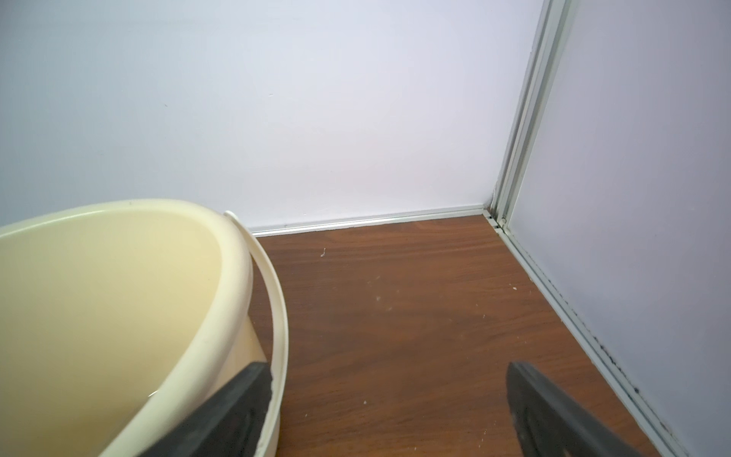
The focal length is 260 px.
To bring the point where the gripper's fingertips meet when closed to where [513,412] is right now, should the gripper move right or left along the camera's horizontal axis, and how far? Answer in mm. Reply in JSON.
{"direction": "right", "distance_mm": 46}

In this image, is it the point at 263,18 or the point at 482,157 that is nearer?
the point at 263,18

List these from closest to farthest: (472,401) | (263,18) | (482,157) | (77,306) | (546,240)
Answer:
(77,306)
(472,401)
(263,18)
(546,240)
(482,157)

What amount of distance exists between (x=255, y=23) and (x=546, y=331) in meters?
0.517

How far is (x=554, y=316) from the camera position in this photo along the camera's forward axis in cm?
33.2

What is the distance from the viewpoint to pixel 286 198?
0.463 meters

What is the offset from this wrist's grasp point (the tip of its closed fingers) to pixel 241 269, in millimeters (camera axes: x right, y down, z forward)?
(-72, -31, 40)

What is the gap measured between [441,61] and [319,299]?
37.4 cm

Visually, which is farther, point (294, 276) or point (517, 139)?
point (517, 139)

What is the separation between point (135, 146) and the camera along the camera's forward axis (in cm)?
38.0

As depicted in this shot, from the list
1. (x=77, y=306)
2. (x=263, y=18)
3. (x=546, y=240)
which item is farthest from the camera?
(x=546, y=240)

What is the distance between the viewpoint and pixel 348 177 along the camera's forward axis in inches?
18.17

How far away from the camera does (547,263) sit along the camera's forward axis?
1.377ft

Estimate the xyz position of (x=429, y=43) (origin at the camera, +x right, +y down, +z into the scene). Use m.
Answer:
(0.076, -0.252, 0.371)

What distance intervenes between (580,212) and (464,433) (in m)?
0.304

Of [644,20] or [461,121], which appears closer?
[644,20]

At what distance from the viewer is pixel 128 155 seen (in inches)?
15.16

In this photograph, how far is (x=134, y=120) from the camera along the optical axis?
1.191 feet

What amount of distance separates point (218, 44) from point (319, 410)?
0.429m

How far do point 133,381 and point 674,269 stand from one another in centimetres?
50.6

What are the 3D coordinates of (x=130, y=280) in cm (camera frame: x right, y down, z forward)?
(-19.6, 3.8, 20.2)

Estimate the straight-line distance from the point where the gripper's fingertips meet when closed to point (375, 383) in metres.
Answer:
0.205

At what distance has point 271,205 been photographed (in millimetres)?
466

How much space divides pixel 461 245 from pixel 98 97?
22.17 inches

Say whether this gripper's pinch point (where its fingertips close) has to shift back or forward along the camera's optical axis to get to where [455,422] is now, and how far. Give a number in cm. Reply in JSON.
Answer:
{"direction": "forward", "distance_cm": 14.9}

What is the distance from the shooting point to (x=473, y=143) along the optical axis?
0.464m

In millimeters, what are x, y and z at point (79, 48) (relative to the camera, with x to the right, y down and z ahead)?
(-367, -207, 314)
